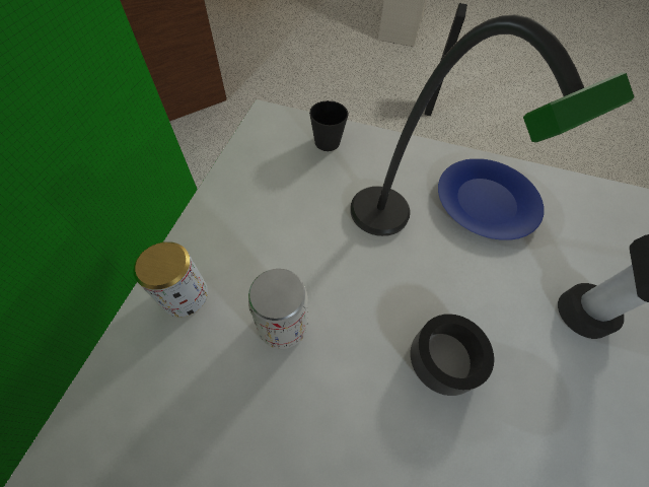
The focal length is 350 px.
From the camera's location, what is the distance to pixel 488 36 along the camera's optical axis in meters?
0.33

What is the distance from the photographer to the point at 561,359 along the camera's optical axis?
538 mm

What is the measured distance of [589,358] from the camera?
0.54m

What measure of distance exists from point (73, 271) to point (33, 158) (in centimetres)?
27.8

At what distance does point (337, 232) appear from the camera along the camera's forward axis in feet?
2.12

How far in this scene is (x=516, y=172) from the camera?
28.31 inches

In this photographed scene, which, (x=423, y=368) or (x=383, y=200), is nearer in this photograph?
(x=423, y=368)

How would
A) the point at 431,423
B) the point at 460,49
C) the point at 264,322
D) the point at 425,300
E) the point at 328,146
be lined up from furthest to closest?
the point at 328,146
the point at 425,300
the point at 431,423
the point at 264,322
the point at 460,49

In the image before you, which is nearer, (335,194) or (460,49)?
(460,49)

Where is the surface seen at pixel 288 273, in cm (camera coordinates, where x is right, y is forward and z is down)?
(-4.7, 46.2, 3.9)

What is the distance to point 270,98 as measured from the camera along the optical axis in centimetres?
189.2

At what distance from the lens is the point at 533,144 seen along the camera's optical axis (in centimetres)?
177.5

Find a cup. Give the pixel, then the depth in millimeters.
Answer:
(328, 116), 749 millimeters

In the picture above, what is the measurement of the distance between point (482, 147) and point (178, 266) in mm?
1685

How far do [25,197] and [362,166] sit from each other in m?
0.65

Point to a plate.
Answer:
[491,199]

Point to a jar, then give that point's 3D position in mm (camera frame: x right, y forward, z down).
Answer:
(279, 307), at (-56, 436, 80)

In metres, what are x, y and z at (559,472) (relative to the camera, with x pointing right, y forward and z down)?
(0.306, 0.460, 0.299)

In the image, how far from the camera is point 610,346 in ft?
1.81

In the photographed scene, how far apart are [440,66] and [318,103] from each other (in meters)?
0.37
